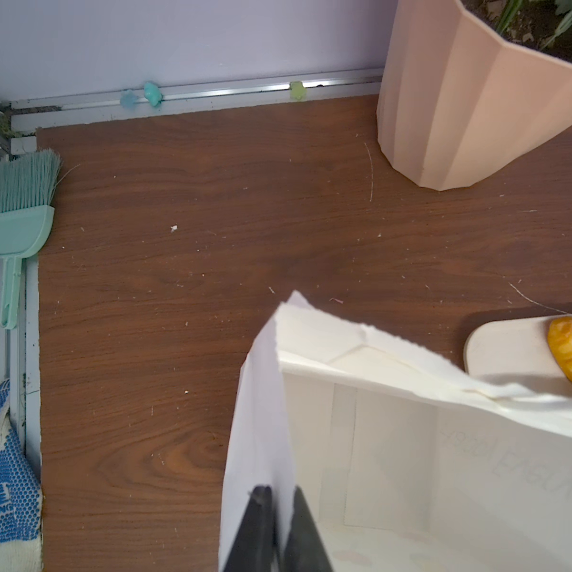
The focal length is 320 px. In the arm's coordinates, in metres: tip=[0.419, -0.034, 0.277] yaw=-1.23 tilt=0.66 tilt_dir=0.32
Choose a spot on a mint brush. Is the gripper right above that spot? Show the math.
Mint brush: pixel (17, 223)
Spot straight below the gripper: (272, 484)
Error right in the image ≈ -0.306 m
Error up in the image ≈ 0.197 m
Image right, in the arm's axes = (cos(yaw), sin(yaw)) = (cos(-1.23), sin(-1.23)) = (0.334, -0.942)
Image up, in the arm's axes = (-sin(yaw), cos(yaw)) = (0.942, 0.334)
Move = error right × image right + error up × image up = -0.306 × (0.334, -0.942) + 0.197 × (0.942, 0.334) = (0.083, 0.354) m
New position = tip + move = (0.419, -0.034) + (0.083, 0.354) = (0.502, 0.320) m
Length of the move = √(0.083² + 0.354²) = 0.364 m
Lined up (within 0.02 m)? 0.364 ≥ 0.02, so no
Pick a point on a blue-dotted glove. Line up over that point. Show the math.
Blue-dotted glove: pixel (10, 485)
Spot straight below the gripper: (272, 484)
Error right in the image ≈ -0.281 m
Error up in the image ≈ -0.083 m
Image right, in the arm's axes = (cos(yaw), sin(yaw)) = (cos(-1.23), sin(-1.23)) = (0.334, -0.942)
Image up, in the arm's axes = (-sin(yaw), cos(yaw)) = (0.942, 0.334)
Move = error right × image right + error up × image up = -0.281 × (0.334, -0.942) + (-0.083) × (0.942, 0.334) = (-0.172, 0.237) m
New position = tip + move = (0.419, -0.034) + (-0.172, 0.237) = (0.247, 0.203) m
Length of the move = √((-0.172)² + 0.237²) = 0.293 m
Lined up to begin with (within 0.02 m)? 0.293 ≥ 0.02, so no
